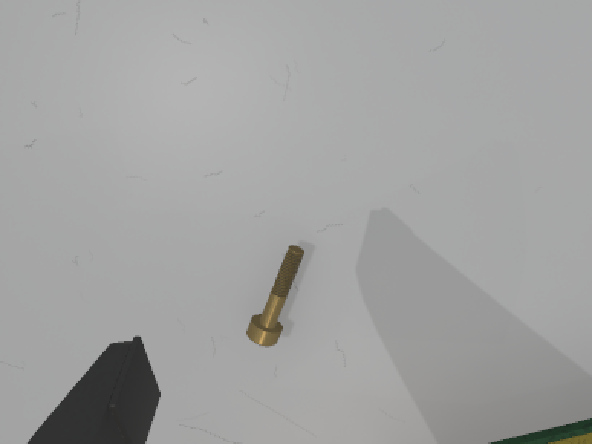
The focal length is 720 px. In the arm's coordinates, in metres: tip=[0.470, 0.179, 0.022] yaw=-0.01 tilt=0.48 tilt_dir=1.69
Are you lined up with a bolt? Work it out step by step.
Bolt: at (268, 319)
Where the gripper would land: (420, 246)
Gap right in the image ~ -0.043 m
Gap up in the image ~ -0.019 m
Image right, in the arm's axes = (cos(yaw), sin(yaw)) = (cos(-0.01), sin(-0.01)) = (1.000, -0.010)
Image up, in the arm's axes = (-sin(yaw), cos(yaw)) = (0.010, 1.000)
Move = gap right * image right + gap up * image up = -0.043 * (1.000, -0.010) + (-0.019) * (0.010, 1.000) = (-0.043, -0.019) m
Target = tip + move = (0.470, 0.179) + (-0.043, -0.019) = (0.427, 0.160) m
Distance to move = sqrt((-0.043)**2 + (-0.019)**2) = 0.047 m
Lined up (within 0.02 m)? 0.047 >= 0.02, so no
